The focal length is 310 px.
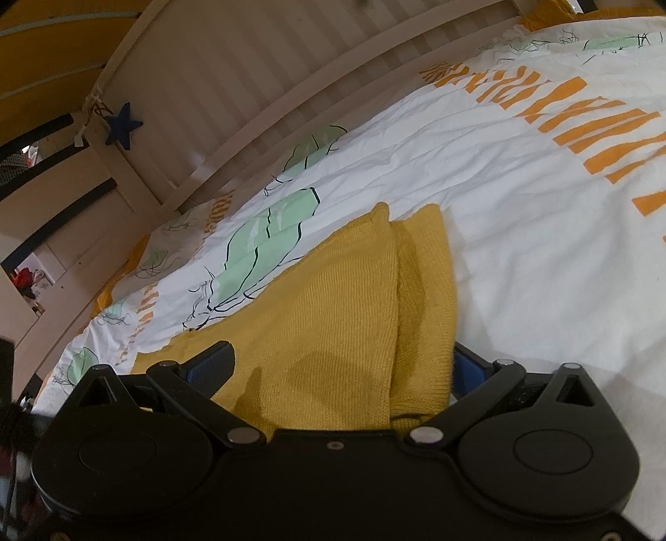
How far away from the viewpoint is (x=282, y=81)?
0.965m

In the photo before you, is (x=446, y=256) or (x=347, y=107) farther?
(x=347, y=107)

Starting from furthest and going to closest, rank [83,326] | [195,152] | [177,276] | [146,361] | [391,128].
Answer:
1. [195,152]
2. [83,326]
3. [177,276]
4. [391,128]
5. [146,361]

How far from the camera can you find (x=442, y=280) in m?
0.142

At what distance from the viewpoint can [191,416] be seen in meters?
0.061

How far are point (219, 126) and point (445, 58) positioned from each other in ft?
2.908

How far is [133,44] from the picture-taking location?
0.847 m

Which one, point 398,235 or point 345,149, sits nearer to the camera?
point 398,235

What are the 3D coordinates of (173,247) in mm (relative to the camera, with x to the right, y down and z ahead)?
(-561, -89, 961)

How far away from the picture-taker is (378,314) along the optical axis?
127mm

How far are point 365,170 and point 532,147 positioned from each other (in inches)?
8.65

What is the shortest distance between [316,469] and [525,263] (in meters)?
0.122

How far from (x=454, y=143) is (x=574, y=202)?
0.173 m

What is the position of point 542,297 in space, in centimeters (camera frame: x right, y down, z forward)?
(8.1, 1.0, 10.3)

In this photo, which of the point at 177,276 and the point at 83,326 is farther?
the point at 83,326

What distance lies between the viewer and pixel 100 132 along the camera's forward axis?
1.083 meters

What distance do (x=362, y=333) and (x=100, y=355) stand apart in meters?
0.832

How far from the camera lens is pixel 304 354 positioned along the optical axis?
0.134 metres

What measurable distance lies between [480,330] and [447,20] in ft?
3.503

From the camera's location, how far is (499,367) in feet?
0.280

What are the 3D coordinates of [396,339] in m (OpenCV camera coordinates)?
(0.022, 0.025, 0.115)

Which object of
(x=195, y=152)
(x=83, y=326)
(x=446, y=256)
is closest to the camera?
(x=446, y=256)

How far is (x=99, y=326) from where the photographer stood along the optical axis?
2.315 feet
